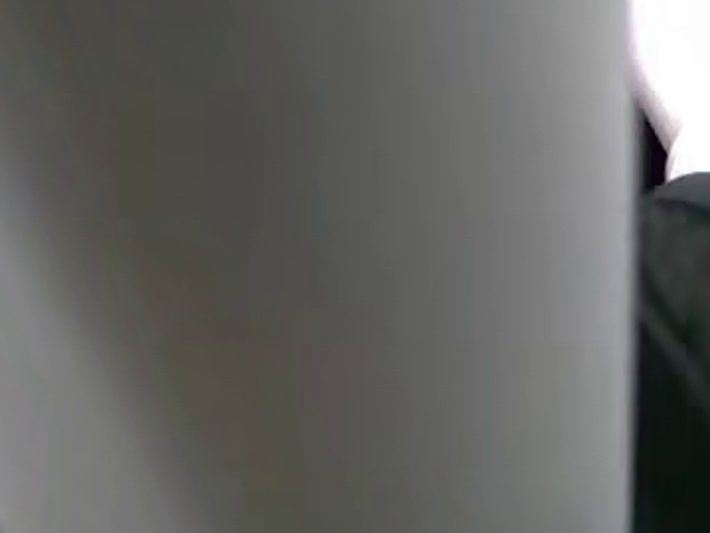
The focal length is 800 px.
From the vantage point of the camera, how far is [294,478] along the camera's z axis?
64 millimetres

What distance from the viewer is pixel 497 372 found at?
0.062 metres

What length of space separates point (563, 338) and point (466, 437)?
1.1 cm

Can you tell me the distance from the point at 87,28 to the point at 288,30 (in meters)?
0.011

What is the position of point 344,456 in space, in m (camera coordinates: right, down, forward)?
(-0.001, 0.014, 0.062)

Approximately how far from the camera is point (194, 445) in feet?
0.203

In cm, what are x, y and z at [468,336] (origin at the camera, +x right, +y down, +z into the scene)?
(0.8, 0.5, 5.9)

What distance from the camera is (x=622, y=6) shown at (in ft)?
0.190

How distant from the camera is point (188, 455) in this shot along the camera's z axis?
0.205 feet

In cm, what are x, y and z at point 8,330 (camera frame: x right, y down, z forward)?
(-2.5, 0.4, 5.8)

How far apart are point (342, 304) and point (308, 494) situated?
0.70 inches

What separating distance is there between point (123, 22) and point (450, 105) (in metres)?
0.021

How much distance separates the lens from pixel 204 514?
66 mm

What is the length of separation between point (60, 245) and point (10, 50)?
0.013 meters

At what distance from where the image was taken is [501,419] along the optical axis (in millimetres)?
64

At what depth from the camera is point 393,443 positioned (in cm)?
6.2

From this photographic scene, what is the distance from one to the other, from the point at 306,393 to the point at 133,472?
1.6 centimetres

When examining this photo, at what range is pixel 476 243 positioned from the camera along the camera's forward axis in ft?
0.184
